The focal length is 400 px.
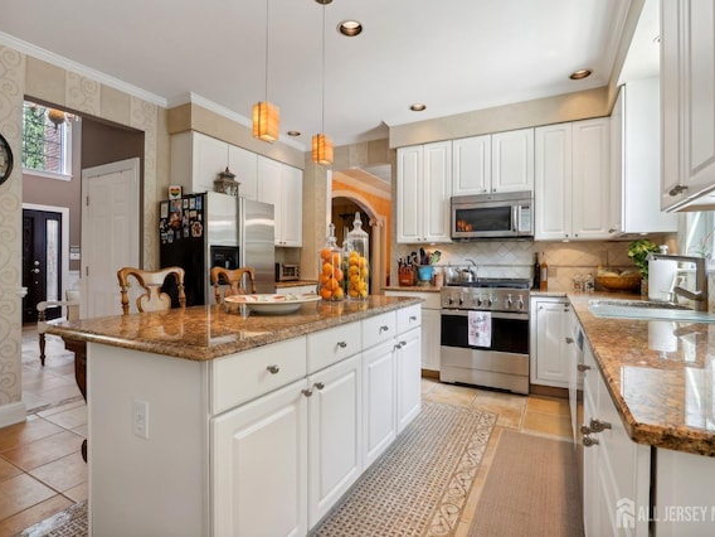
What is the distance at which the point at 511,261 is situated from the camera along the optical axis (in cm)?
416

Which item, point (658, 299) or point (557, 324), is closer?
point (658, 299)

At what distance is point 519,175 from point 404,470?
2.90 meters

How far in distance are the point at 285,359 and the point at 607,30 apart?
10.1 ft

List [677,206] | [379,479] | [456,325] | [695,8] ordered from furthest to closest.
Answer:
[456,325] → [379,479] → [677,206] → [695,8]

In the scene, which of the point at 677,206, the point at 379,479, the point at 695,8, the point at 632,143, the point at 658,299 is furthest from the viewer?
the point at 632,143

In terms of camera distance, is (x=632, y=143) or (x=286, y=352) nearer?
(x=286, y=352)

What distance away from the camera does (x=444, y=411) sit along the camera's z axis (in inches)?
123

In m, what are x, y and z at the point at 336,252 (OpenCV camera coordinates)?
(-0.12, -0.09, 2.23)

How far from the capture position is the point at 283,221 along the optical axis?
5057 millimetres

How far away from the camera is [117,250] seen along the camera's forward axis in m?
3.90

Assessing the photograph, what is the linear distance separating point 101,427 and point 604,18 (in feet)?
11.7

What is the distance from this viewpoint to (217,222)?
11.8 feet

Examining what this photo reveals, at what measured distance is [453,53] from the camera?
309cm

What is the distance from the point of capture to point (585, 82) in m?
3.53

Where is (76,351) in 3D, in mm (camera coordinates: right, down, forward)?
(-1261, 369, 1751)

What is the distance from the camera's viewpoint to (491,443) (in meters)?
2.60

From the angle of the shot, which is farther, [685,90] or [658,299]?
[658,299]

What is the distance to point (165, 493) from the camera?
1233mm

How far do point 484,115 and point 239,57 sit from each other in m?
2.36

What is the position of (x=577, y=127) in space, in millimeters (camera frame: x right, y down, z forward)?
(1974, -1264, 3653)

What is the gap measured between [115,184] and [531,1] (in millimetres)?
3891

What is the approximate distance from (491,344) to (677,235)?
1.59 m
